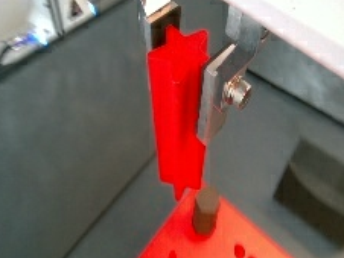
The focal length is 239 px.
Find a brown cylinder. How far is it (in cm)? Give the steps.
Position in the image: (204, 214)
Endpoints: (193, 208), (216, 212)
Size in the image = sqrt((216 - 193)^2 + (212 - 208)^2) = 23 px
True size: about 2.9 cm
Distance = focal length * true size / size in the image = 239 * 2.9 / 23 = 30.1 cm
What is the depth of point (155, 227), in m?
0.40
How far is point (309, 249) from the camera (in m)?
0.38
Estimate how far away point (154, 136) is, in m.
0.47
